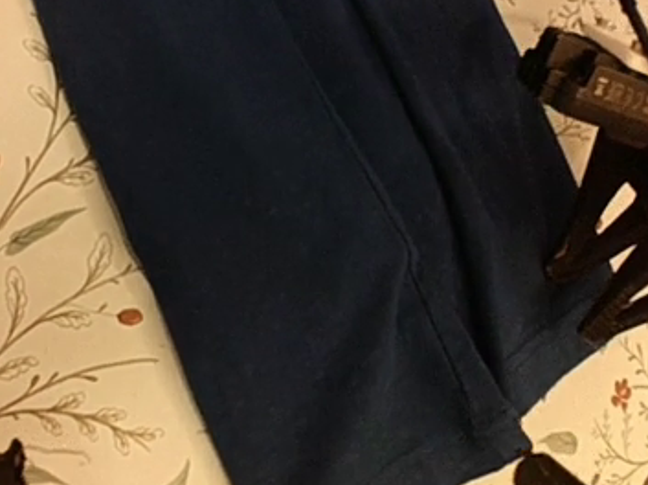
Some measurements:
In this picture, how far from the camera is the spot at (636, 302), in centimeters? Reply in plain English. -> The camera is separated from the spot at (636, 302) by 25.3 cm.
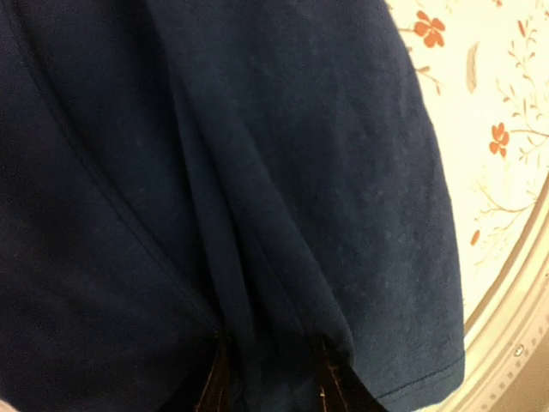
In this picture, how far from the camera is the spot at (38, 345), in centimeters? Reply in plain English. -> The camera is separated from the spot at (38, 345) by 7.4 cm.
